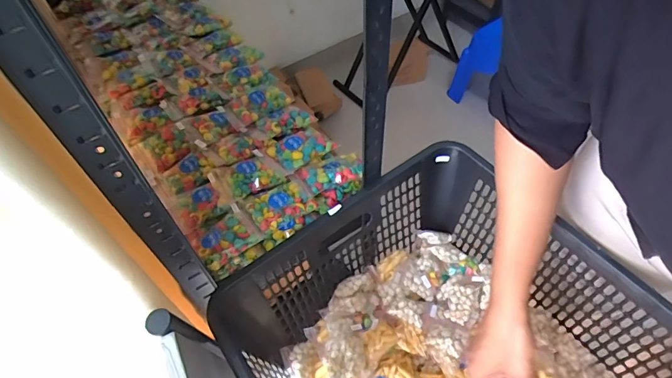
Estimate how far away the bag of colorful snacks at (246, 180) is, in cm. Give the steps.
Edges: (218, 195), (285, 176)
Physical span ≈ 10.2 cm
Apparent span = √((285 − 218)² + (195 − 176)²) = 70 px
Focal length ≈ 430 px
Depth = focal length × physical span / apparent span = 430 × 10.2 / 70 = 62.7 cm
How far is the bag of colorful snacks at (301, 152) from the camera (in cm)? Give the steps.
Edges: (266, 151), (336, 145)
Physical span ≈ 10.8 cm
Apparent span = √((336 − 266)² + (151 − 145)²) = 70 px
Depth = focal length × physical span / apparent span = 430 × 10.8 / 70 = 66.3 cm
